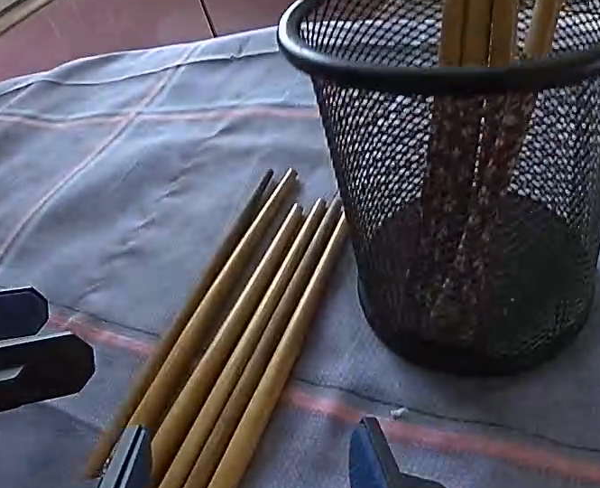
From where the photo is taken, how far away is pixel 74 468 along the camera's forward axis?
0.16 meters

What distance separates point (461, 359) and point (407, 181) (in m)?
0.06

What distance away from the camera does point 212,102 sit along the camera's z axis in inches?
12.49

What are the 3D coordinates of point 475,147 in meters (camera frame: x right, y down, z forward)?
(0.035, -0.020, 0.106)

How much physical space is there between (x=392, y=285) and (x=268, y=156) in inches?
5.05

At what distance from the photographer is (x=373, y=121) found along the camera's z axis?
115 mm

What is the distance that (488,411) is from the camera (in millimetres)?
143

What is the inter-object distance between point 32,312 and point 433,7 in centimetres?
17.1

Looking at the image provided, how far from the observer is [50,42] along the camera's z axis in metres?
0.79

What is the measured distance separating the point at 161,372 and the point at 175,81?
238 millimetres

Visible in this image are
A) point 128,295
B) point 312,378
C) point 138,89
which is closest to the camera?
point 312,378

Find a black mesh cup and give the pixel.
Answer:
(470, 218)

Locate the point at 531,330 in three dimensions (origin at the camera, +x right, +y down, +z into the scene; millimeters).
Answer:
(65, 23, 144)

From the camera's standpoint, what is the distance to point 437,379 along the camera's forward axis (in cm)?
15.6

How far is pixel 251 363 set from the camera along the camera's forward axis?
172 mm

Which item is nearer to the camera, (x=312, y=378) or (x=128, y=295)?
(x=312, y=378)

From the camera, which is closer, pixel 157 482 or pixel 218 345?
pixel 157 482

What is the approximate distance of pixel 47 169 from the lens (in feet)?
1.05
